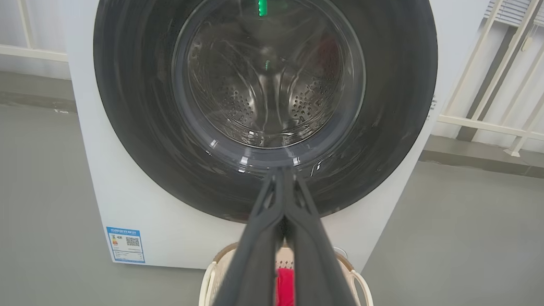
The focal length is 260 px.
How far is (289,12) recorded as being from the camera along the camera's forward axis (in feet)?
1.09

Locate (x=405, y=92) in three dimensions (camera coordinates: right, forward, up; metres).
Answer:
(0.192, 0.350, 0.086)

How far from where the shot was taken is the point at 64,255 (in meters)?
0.60

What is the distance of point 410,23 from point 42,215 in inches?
36.25

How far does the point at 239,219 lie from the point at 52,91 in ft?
3.74

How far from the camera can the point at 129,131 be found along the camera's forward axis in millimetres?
382

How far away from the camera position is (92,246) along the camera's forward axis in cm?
62.9

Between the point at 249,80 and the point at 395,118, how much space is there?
0.23 metres

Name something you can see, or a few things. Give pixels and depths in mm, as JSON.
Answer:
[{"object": "perforated steel drum", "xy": [268, 103], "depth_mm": 432}]

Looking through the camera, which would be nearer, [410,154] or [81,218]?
[410,154]

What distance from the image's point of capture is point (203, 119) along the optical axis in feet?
1.44

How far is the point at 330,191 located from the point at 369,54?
22.3cm

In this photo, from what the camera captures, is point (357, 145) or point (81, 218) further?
point (81, 218)

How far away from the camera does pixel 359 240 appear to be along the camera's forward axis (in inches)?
21.76

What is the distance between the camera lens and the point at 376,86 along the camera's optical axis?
1.170 ft

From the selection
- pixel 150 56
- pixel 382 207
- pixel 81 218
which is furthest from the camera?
pixel 81 218

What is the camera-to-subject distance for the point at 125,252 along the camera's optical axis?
569mm

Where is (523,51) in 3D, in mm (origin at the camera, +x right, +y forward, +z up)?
(1149, 1032, 460)
